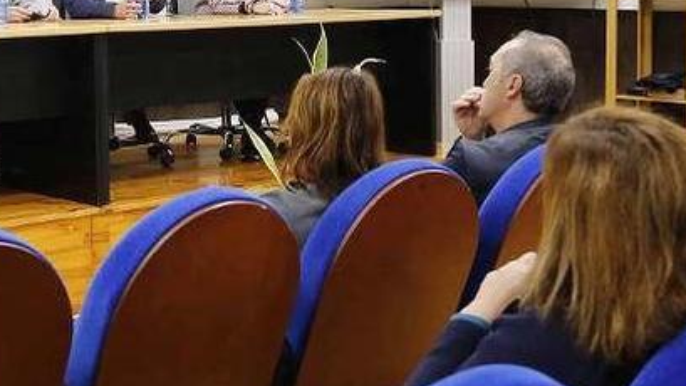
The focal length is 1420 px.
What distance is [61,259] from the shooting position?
4.93 m

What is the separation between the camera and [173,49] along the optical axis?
19.4 feet

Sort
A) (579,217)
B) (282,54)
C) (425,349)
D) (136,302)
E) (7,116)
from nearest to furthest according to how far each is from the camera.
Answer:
(579,217)
(136,302)
(425,349)
(7,116)
(282,54)

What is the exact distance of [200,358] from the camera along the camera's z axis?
86.5 inches

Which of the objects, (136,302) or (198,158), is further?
(198,158)

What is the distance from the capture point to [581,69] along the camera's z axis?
9.27 m

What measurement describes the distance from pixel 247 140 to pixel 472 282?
425 centimetres

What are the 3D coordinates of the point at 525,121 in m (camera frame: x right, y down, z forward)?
(0.43, -0.17, 3.38)

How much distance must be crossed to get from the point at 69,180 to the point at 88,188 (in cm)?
12

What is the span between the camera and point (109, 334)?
2050 mm

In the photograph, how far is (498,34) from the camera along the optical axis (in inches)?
380

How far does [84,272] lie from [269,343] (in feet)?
8.46

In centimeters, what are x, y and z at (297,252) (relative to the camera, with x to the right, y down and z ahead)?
(-7, 9, 226)

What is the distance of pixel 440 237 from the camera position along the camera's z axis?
8.19 ft

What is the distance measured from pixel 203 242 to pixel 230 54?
4155 millimetres

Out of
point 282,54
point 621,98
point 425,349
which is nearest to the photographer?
point 425,349

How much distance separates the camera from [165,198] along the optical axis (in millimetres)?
5599

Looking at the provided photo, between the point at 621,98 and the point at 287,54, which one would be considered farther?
the point at 621,98

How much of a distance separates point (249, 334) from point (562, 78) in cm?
139

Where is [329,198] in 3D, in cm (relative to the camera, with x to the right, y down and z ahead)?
(-3, 1, 274)

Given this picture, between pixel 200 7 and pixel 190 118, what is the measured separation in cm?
123

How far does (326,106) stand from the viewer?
2743mm
